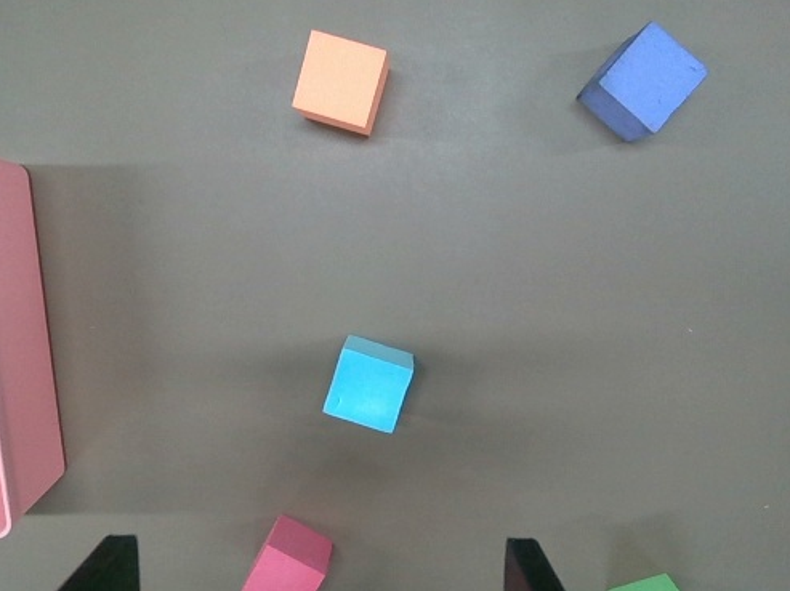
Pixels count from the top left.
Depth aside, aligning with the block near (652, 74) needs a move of 23 centimetres right and 22 centimetres up.
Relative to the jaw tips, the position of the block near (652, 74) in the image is higher.
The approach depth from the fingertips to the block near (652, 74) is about 32 centimetres.
